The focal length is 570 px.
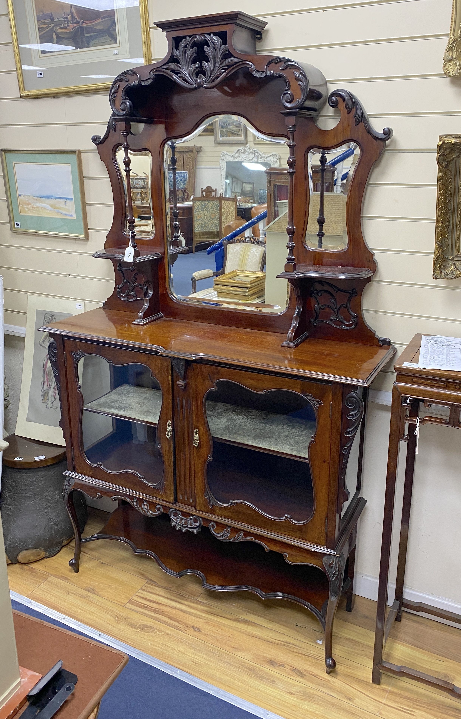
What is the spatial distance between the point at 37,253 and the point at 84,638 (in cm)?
197

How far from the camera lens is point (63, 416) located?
238cm

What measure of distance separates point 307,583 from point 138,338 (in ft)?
3.83

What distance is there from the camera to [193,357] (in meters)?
1.93

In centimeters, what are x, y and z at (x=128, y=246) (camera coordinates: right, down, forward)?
(-42, -46, 232)

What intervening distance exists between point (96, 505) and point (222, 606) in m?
0.96

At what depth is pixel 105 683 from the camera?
1.26 meters

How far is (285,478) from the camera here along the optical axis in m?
2.00

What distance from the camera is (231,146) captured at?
206cm

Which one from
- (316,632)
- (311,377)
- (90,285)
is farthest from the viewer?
(90,285)

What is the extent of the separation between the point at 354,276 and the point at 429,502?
95 centimetres

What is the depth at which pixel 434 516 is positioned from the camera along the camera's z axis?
87.1 inches

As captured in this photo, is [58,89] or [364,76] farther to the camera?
[58,89]

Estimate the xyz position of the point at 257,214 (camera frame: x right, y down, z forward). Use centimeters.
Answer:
(10, -53, 207)

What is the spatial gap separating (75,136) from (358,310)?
1468 millimetres

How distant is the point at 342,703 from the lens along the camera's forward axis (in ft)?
6.45

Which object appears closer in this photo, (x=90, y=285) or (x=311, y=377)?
(x=311, y=377)

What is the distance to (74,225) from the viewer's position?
264cm

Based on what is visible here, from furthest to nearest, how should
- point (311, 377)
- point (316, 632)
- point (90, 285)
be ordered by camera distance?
point (90, 285) > point (316, 632) > point (311, 377)

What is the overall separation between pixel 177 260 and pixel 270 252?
42 cm

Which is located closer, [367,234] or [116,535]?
[367,234]

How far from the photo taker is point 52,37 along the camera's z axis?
95.8 inches

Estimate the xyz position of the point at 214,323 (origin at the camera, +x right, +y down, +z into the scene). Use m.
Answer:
(-0.07, -0.14, 2.30)
